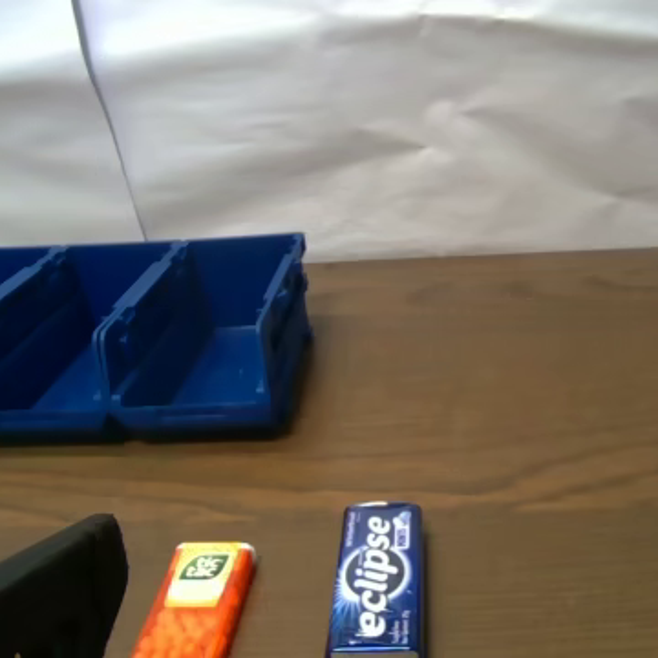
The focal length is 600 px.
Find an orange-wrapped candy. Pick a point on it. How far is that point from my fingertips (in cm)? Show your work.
Where the fingertips would meet: at (415, 518), depth ≈ 9.9 cm
Orange-wrapped candy: at (191, 624), depth ≈ 25.3 cm
Forward = object depth - fingertip depth = 25.3 - 9.9 = 15.4 cm
Right of the fingertips ≈ -9.5 cm
Down from the fingertips ≈ 9.3 cm
Distance = √(forward² + right² + down²) = √(15.4² + (-9.5)² + 9.3²) = 20.3 cm
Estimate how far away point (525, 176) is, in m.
0.56
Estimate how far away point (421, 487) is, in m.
0.34
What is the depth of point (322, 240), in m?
0.60
